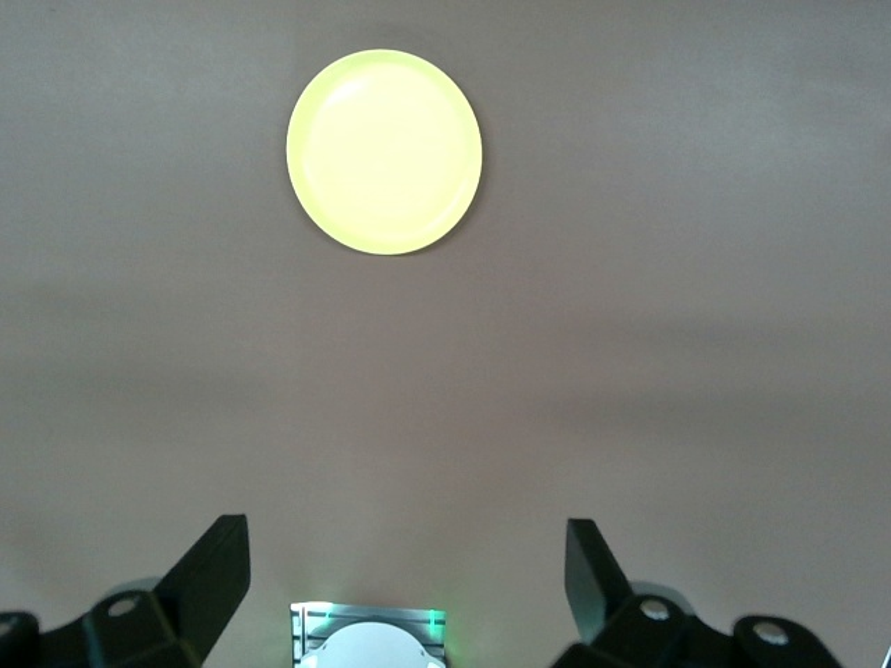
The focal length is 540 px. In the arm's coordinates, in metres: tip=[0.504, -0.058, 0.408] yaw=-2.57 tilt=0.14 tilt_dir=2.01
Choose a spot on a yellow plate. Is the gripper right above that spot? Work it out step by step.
Yellow plate: pixel (384, 150)
Going straight down, the gripper lands at: (441, 292)
Offset right in the picture: about -0.054 m
Offset up in the picture: about 0.140 m
Picture right, in the arm's axes = (cos(yaw), sin(yaw)) = (cos(-2.57), sin(-2.57)) = (-0.841, -0.541)
Picture up, in the arm's axes = (-sin(yaw), cos(yaw)) = (0.541, -0.841)
Move = offset right * picture right + offset up * picture up = -0.054 * (-0.841, -0.541) + 0.140 * (0.541, -0.841) = (0.121, -0.089) m
New position = tip + move = (0.504, -0.058) + (0.121, -0.089) = (0.625, -0.147) m
Length of the move = sqrt(0.121^2 + (-0.089)^2) = 0.150 m
Lined up (within 0.02 m)? 0.150 >= 0.02, so no
